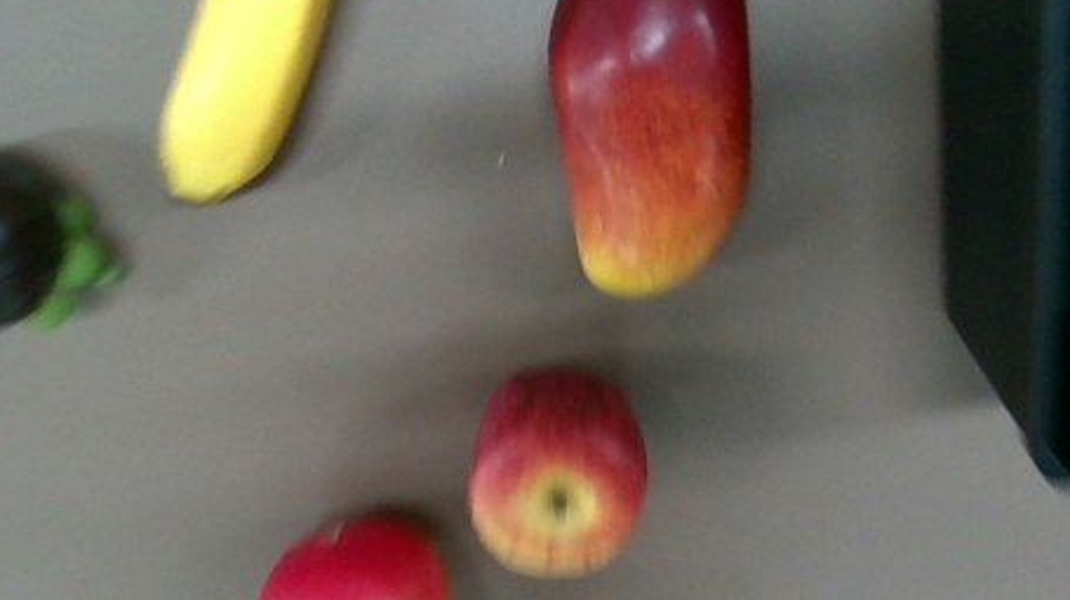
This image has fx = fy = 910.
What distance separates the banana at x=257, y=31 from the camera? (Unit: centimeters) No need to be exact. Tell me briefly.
The depth of the banana at x=257, y=31 is 28 cm.
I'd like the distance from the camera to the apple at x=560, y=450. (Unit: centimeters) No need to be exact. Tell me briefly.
From the viewpoint of this photo, the apple at x=560, y=450 is 32 cm away.
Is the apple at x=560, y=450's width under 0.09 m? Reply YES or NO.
YES
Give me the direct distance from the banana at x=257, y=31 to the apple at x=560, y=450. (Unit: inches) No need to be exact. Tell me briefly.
The real-world distance between the banana at x=257, y=31 and the apple at x=560, y=450 is approximately 6 in.
